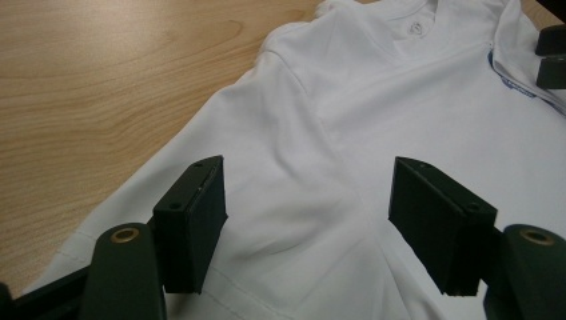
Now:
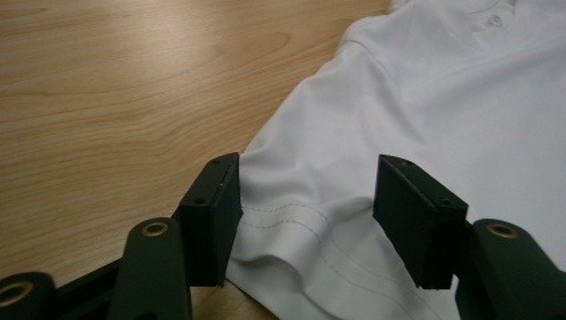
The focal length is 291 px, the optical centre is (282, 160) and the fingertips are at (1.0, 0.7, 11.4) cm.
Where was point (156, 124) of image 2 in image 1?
[108, 112]
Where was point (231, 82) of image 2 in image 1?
[184, 70]
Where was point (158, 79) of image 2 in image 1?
[107, 65]
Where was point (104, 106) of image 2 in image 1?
[48, 92]
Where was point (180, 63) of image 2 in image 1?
[131, 48]
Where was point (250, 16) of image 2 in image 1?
[203, 2]
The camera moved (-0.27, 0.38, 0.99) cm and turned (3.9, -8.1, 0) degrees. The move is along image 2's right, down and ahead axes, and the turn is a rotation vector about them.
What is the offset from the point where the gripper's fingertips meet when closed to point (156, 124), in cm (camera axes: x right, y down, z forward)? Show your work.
Match in image 1: (108, 112)
Lens distortion: small, but the shift is too small to rely on once the turn is undone
Estimated depth ≈ 12.4 cm
Right of the camera = (x − centre x) × depth ÷ focal length = (156 − 282) × 12.4 ÷ 291 = -5.4 cm
Down from the camera = (y − centre y) × depth ÷ focal length = (124 − 160) × 12.4 ÷ 291 = -1.5 cm
Offset = (right, down, depth) − fingertips = (-5.4, -1.5, 12.4) − (1.0, 0.7, 11.4) = (-6.4, -2.2, 1.0) cm
Is that point where the fingertips would close? no
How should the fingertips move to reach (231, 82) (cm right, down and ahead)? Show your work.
Match in image 1: (184, 70)
Lens distortion: small
With the camera's turn undone = (184, 70) rotated by (-3.9, 8.1, 0) degrees = (229, 94)
Parallax in y = 94 − 82 = 12 px
Pixels from centre = 94 − 160 = -66 px
Depth = (focal length × move down − pixels from centre × move ahead) ÷ parallax = (291 × 0.38 − (-66) × 0.99) ÷ 12 = (110.58 − (-65.34)) ÷ 12 = 175.92 ÷ 12 = 14.7 cm
Right of the camera = (x − centre x) × depth ÷ focal length = (231 − 282) × 14.7 ÷ 291 = -2.6 cm
Down from the camera = (y − centre y) × depth ÷ focal length = (82 − 160) × 14.7 ÷ 291 = -3.9 cm
Offset = (right, down, depth) − fingertips = (-2.6, -3.9, 14.7) − (1.0, 0.7, 11.4) = (-3.6, -4.6, 3.3) cm
Is that point where the fingertips would close? no
